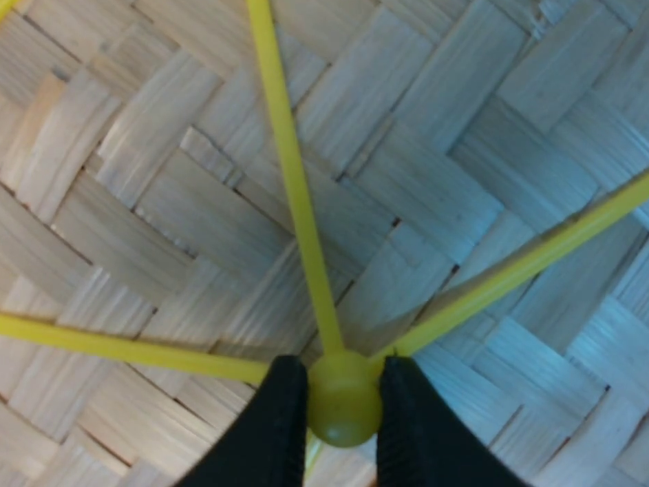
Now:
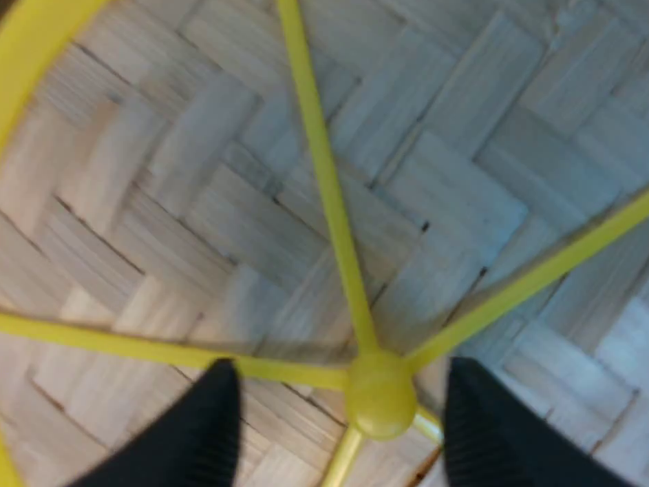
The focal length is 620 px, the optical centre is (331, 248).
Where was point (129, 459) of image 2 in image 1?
on the gripper
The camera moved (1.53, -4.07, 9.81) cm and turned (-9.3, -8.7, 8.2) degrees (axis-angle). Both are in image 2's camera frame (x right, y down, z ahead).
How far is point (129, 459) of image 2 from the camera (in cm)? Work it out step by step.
In image 1: it moves with the camera, so can't triangulate
Depth ≈ 7.9 cm
